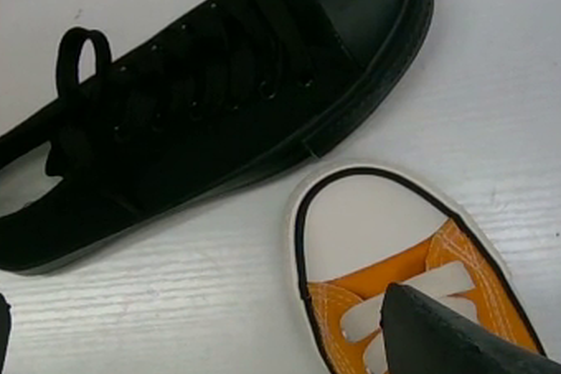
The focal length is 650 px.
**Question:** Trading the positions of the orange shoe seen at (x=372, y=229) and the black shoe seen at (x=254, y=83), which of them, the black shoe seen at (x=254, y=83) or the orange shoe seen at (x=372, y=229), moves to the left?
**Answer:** the orange shoe

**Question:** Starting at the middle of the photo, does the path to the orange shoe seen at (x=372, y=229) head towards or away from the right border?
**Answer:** towards

